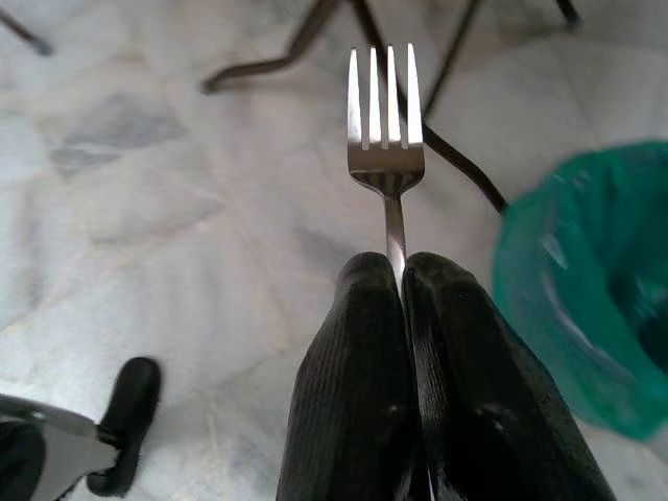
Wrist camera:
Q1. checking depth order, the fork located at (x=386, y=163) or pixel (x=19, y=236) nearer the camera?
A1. The fork located at (x=386, y=163)

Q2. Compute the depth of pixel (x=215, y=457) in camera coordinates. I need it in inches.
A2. 24.1in

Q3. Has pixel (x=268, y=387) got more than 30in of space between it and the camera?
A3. No

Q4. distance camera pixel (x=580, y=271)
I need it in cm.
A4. 40.7cm

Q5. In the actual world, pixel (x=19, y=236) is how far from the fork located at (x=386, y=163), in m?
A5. 0.854m

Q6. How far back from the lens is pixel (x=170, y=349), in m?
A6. 0.665m

